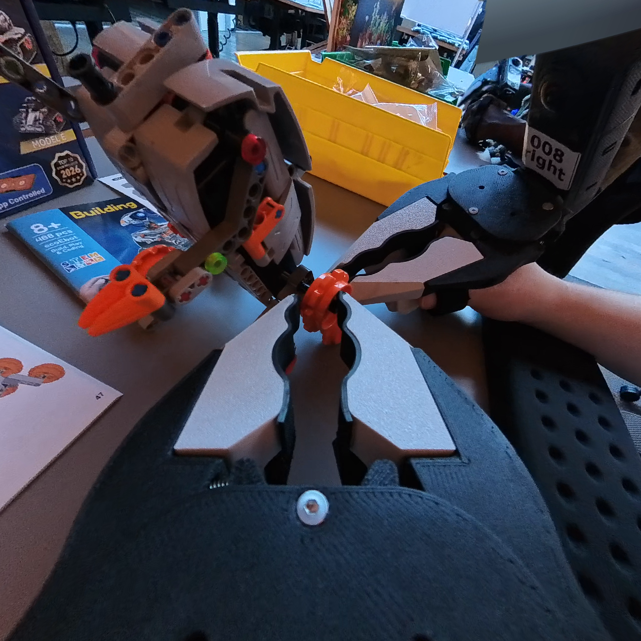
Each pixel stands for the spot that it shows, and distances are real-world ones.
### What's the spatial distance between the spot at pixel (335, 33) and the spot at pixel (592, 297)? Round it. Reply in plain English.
About 92 centimetres.

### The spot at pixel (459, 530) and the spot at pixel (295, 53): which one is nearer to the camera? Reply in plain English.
The spot at pixel (459, 530) is closer to the camera.

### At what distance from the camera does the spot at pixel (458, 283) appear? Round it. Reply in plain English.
I'd say 16 centimetres.

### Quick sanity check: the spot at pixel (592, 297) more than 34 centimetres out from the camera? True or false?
false

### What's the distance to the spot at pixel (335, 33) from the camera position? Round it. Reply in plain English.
Approximately 72 centimetres.

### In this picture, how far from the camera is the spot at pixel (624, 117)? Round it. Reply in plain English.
It's 12 centimetres away.

